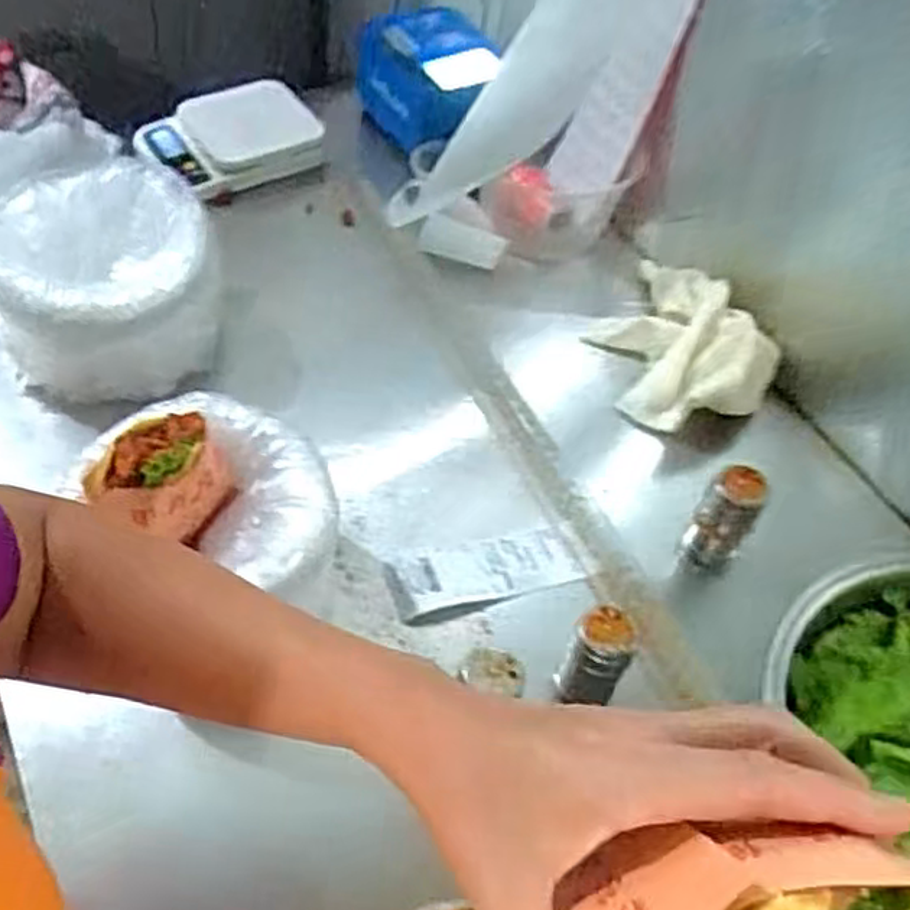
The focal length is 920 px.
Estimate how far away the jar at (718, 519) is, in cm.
68.6
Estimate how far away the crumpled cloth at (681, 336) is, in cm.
82.1
